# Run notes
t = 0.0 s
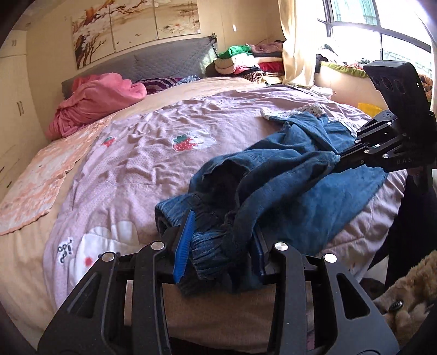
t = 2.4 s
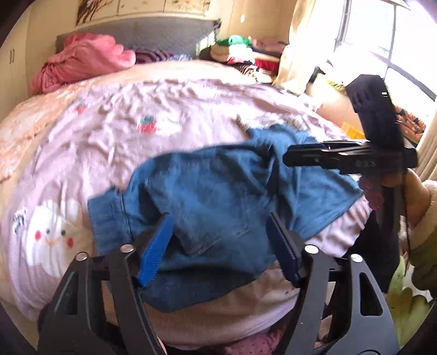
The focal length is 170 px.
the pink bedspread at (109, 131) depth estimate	276 mm
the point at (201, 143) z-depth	291 mm
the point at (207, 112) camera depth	393 mm
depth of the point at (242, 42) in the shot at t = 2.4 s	1474 mm
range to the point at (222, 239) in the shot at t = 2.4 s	149 mm
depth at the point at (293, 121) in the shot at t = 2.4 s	465 mm
